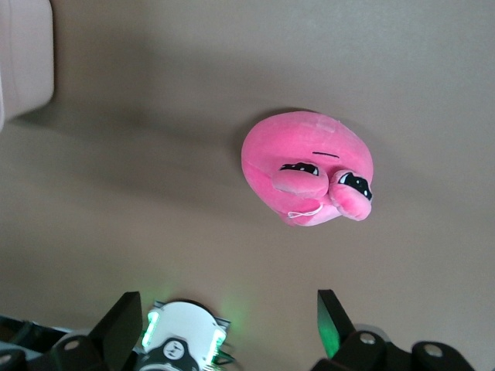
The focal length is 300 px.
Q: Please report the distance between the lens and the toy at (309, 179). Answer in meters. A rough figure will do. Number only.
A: 0.31
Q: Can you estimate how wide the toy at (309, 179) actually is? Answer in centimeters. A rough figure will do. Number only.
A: 18
